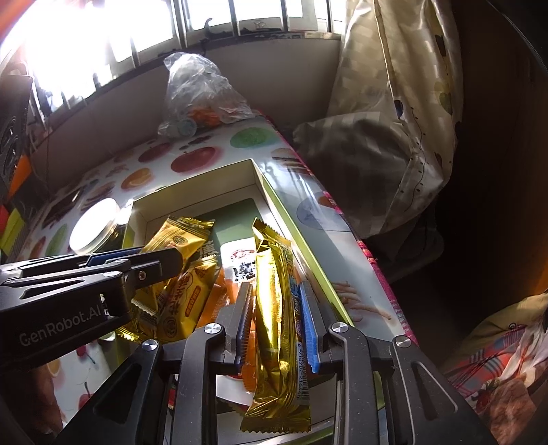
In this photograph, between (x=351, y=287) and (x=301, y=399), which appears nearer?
(x=301, y=399)

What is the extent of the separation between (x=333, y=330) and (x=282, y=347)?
0.083ft

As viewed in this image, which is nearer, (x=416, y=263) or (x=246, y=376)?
(x=246, y=376)

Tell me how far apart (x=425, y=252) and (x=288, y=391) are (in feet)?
2.007

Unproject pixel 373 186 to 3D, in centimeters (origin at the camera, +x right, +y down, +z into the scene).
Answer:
(23.3, -10.9, 44.4)

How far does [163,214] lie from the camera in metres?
0.225

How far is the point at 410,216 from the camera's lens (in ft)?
1.321

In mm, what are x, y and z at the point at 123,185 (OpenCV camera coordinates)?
(-279, -89, 315)

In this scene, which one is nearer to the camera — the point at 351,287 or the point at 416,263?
the point at 351,287

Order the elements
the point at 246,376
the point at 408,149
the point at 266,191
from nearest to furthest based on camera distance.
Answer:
the point at 246,376
the point at 266,191
the point at 408,149

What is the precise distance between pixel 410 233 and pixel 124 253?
1.988 ft

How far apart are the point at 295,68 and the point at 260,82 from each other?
0.359 ft

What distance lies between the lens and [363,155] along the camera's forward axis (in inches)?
17.20

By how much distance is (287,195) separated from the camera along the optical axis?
22.8 centimetres

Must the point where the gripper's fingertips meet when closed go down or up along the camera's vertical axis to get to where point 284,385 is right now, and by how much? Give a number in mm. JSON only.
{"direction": "down", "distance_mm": 27}

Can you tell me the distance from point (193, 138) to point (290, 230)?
363 millimetres

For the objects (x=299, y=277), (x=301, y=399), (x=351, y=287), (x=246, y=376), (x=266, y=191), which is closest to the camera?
(x=301, y=399)

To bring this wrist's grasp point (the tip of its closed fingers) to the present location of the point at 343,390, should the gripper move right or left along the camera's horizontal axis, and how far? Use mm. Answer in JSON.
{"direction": "right", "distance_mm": 19}

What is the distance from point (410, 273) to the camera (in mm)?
520

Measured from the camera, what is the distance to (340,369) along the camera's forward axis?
0.062 meters

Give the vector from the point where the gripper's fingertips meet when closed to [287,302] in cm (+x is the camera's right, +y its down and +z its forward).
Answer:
(0.6, -0.3, -3.0)

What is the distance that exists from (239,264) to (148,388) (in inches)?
4.61

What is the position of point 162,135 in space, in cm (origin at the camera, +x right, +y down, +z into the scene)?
(-25.9, -23.0, 40.8)

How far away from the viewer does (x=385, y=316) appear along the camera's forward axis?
0.129 m

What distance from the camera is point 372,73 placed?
40.4cm

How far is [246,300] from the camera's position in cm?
9.9

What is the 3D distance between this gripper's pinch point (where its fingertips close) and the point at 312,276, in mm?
26
